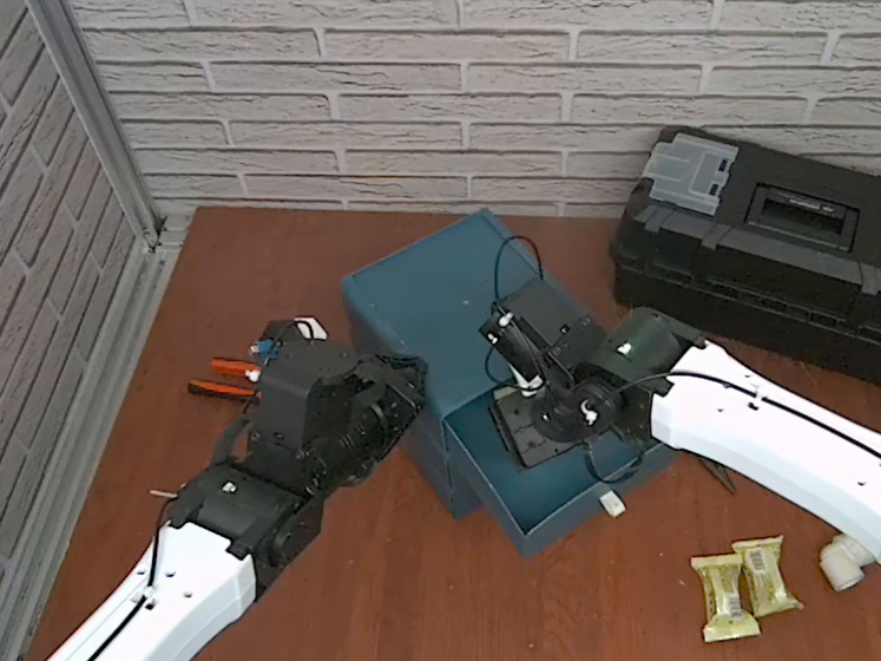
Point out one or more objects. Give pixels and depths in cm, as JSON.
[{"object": "black plastic toolbox", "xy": [808, 257], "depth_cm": 97.0}]
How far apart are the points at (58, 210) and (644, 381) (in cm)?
81.7
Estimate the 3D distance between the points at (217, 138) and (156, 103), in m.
0.09
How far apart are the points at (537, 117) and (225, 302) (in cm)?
48.4
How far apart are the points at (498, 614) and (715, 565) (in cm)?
23.3
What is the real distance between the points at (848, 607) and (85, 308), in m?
0.99
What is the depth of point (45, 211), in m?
1.00
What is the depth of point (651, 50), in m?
1.05
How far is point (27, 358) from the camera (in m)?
0.97
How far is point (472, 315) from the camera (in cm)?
85.0
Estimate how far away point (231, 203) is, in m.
1.25
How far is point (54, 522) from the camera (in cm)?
98.3
